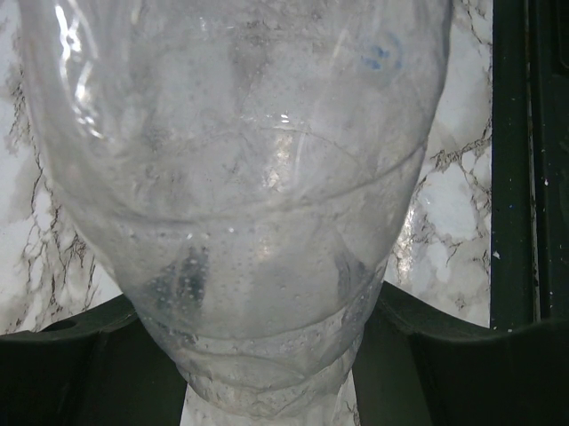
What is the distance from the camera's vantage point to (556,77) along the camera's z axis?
0.919 ft

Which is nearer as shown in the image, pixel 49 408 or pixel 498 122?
pixel 49 408

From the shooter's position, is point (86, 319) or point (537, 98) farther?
point (537, 98)

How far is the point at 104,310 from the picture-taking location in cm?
8.7

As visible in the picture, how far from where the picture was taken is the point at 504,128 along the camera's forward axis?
27.3 centimetres

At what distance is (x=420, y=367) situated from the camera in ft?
0.207

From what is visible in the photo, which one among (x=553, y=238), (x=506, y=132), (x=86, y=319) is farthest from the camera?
(x=506, y=132)

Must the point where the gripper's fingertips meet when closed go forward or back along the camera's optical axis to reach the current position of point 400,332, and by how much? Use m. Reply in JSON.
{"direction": "back", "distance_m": 0.075}

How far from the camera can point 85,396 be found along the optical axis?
64 mm

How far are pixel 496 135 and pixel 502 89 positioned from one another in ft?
0.146

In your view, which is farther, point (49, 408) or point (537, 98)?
point (537, 98)

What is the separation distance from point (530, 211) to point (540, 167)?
1.43 inches

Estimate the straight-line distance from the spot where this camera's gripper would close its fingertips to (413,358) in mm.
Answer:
89

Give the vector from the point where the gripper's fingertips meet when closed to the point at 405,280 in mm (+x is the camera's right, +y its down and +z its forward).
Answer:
(88, 24, 88)

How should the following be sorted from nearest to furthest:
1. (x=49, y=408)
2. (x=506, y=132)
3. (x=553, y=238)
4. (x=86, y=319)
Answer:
(x=49, y=408), (x=86, y=319), (x=553, y=238), (x=506, y=132)

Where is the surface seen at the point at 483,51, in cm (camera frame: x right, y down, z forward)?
(16.5, -14.0, 28.9)

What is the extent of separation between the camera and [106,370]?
0.070 m

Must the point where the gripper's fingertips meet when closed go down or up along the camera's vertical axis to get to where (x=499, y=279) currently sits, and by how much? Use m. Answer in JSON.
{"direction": "down", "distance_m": 0.024}

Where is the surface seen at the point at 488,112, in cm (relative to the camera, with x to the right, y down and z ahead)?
(15.9, -8.3, 27.2)

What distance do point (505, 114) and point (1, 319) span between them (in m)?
0.409

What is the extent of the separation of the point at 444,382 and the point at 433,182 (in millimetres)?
224

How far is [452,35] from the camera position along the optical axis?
0.296 meters

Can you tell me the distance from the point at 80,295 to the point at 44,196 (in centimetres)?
8.7

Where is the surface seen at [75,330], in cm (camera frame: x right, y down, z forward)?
(-4.3, 2.3, 7.1)

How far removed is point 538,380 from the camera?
39mm

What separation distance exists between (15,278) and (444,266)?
1.005 ft

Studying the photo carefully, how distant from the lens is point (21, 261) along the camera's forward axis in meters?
0.254
